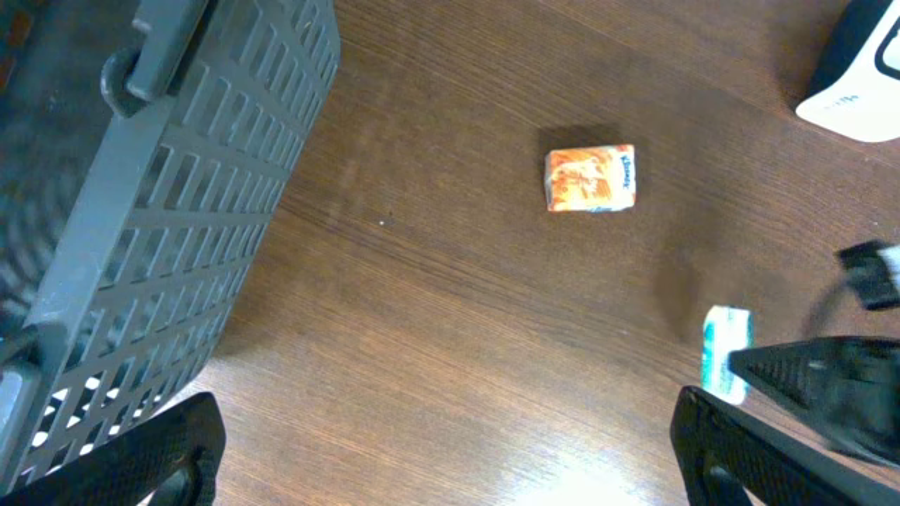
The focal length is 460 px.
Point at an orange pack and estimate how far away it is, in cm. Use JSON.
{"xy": [588, 180], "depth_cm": 39.6}
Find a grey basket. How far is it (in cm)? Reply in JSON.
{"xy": [130, 302], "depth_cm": 21.3}
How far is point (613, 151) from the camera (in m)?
0.395
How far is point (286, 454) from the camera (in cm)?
42.3
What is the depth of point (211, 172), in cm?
23.7
